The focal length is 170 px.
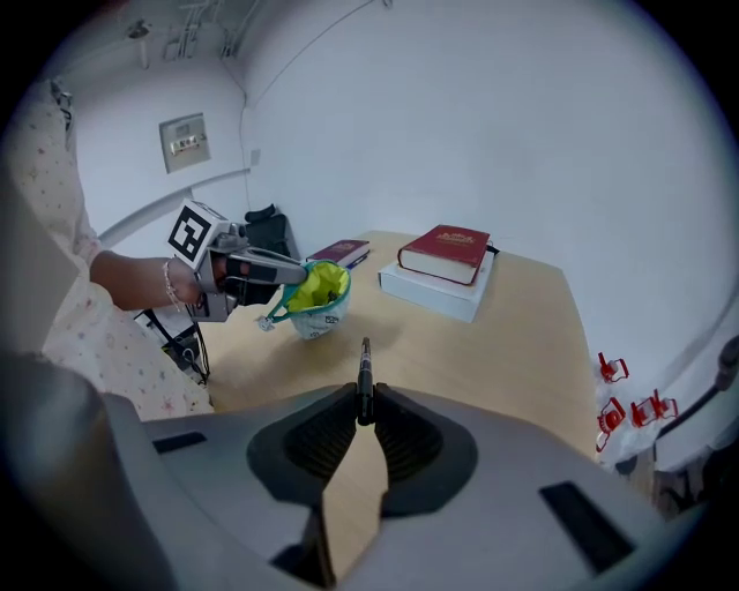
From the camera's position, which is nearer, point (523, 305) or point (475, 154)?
point (523, 305)

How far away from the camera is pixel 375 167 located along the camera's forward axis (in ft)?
2.577

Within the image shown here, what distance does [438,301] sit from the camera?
374 millimetres

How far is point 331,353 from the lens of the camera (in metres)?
0.328

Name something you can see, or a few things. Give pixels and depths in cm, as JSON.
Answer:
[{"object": "pencil pouch", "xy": [314, 293], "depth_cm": 26.0}]

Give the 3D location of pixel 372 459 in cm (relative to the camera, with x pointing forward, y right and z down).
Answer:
(17.7, 0.5, 20.5)

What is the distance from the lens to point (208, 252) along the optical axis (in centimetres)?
15.6

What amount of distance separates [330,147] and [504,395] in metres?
1.333

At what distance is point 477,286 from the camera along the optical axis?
351 millimetres

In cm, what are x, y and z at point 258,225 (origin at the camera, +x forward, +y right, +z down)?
(152.2, -111.6, -74.9)

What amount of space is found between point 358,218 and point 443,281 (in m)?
0.870

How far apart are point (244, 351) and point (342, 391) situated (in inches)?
14.82

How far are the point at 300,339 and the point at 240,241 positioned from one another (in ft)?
0.762

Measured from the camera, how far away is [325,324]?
0.913ft

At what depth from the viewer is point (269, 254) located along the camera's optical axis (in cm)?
24.9

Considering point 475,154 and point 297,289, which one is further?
point 475,154

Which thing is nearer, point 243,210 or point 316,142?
point 316,142

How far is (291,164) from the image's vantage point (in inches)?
44.47
